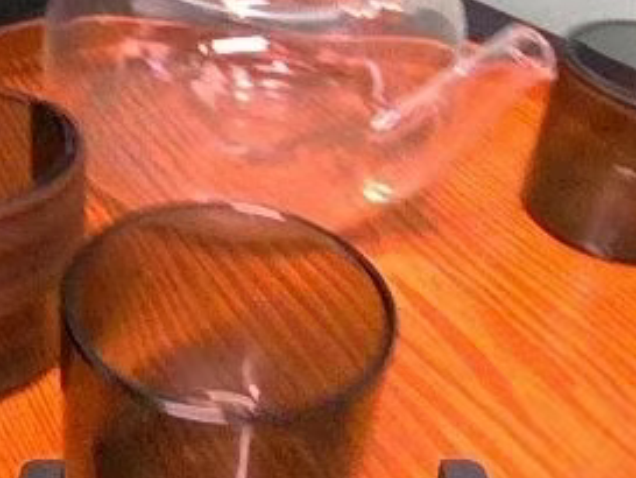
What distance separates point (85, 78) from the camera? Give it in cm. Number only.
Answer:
27.7
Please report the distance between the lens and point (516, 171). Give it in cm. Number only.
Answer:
35.9
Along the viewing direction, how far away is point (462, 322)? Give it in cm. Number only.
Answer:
28.0
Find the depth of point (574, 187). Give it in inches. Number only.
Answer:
12.4
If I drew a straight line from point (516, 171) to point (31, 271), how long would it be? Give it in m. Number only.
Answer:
0.211
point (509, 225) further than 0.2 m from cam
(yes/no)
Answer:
Yes.
